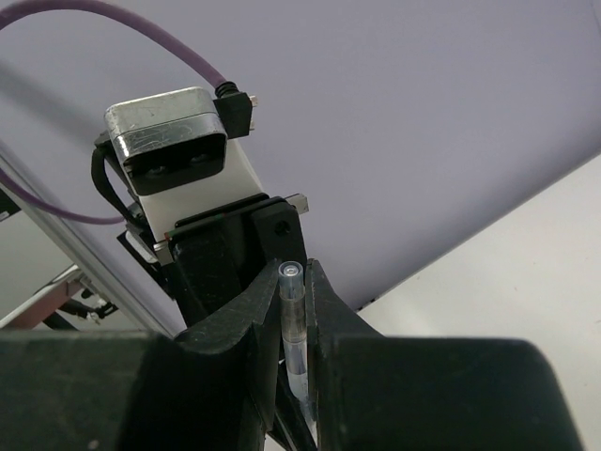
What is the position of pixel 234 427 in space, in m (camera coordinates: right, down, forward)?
(-0.014, 0.038, 0.068)

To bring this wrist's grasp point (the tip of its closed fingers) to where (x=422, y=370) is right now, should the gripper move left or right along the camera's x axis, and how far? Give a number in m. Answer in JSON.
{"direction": "right", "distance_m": 0.016}

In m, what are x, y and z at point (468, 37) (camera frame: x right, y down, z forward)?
(0.288, -0.335, 0.659)

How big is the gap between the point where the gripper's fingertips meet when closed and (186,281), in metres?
0.05

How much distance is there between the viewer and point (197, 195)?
6.88 inches

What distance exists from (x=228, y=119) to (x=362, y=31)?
553mm

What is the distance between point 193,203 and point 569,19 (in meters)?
0.82

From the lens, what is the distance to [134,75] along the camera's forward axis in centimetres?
57.6

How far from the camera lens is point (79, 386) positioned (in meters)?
0.03

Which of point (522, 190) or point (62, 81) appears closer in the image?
point (62, 81)

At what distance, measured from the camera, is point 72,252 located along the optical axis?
640 millimetres

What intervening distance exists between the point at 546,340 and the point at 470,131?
426 millimetres

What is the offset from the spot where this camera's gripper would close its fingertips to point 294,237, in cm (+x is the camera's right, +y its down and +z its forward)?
(-0.1, -1.2, 3.0)

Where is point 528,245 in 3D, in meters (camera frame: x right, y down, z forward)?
(0.340, 0.036, 0.566)

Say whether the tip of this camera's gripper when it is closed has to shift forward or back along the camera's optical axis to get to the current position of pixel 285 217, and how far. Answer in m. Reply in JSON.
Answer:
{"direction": "forward", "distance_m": 0.028}

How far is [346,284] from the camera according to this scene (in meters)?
0.77

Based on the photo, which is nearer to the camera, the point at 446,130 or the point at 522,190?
the point at 446,130

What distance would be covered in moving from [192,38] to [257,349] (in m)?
0.62

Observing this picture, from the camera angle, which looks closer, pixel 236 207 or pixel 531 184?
pixel 236 207

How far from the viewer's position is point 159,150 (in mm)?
145

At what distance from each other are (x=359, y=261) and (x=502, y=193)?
0.33 m

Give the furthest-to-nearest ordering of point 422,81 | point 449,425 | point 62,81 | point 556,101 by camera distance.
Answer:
point 556,101
point 422,81
point 62,81
point 449,425

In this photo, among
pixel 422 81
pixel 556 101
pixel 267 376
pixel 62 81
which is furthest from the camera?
pixel 556 101

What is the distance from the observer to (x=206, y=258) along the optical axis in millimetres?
164

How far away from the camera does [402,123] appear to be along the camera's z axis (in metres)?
0.69

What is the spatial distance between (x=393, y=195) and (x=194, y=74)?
1.375ft

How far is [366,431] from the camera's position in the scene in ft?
0.09
